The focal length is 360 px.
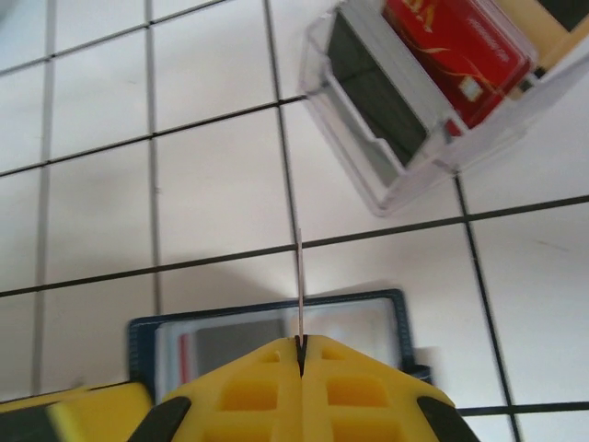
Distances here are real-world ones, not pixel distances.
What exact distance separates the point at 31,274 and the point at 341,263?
0.774 feet

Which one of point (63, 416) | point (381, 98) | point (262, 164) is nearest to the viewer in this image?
point (63, 416)

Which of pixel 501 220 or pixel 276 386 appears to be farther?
pixel 501 220

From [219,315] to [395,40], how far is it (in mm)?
183

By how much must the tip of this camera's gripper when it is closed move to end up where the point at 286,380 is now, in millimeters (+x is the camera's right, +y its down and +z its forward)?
(-3, -5, -24)

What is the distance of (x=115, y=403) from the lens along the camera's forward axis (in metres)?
0.153

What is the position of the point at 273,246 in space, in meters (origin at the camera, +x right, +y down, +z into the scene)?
(-0.013, 0.013, 0.230)

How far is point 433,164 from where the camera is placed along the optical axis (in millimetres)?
210

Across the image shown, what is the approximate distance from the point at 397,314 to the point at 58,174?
27.4 centimetres

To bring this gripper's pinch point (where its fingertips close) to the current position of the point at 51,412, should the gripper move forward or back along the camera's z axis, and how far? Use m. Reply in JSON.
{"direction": "forward", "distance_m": 0.042}

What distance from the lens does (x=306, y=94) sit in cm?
24.5

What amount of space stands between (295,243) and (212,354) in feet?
0.275

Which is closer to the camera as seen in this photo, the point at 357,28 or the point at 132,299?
the point at 357,28

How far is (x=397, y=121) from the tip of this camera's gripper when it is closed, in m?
0.127

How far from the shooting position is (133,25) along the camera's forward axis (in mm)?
298

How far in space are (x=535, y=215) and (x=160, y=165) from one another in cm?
24.1

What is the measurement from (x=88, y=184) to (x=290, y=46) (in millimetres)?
183

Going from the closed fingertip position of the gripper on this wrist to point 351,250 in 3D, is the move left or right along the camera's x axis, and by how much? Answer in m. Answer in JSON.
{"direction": "right", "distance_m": 0.032}

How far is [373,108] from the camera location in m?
0.185

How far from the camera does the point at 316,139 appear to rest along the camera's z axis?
0.237 metres

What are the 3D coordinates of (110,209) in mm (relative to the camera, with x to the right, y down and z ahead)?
(-136, -11, 267)

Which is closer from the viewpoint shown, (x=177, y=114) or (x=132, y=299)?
(x=132, y=299)

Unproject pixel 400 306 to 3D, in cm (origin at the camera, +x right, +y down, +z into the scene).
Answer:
(5.9, 4.5, 20.2)

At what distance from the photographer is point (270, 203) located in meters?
0.236

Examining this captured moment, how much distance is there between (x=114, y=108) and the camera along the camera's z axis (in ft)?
0.938

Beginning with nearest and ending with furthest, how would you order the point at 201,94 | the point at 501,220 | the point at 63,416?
the point at 63,416 < the point at 501,220 < the point at 201,94

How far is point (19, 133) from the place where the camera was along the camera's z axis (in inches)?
12.09
